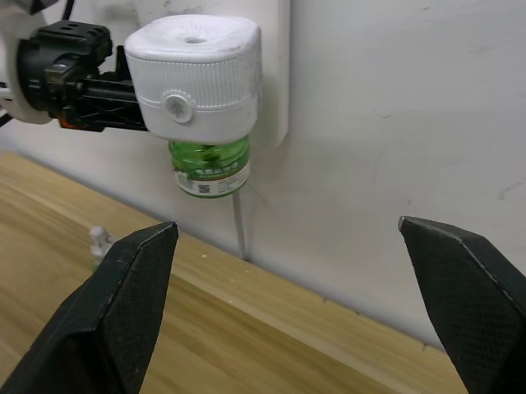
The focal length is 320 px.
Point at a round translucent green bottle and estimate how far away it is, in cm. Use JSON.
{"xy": [210, 171], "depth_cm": 17.6}
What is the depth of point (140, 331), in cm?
7.1
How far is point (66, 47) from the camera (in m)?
0.168
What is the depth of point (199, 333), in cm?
28.7
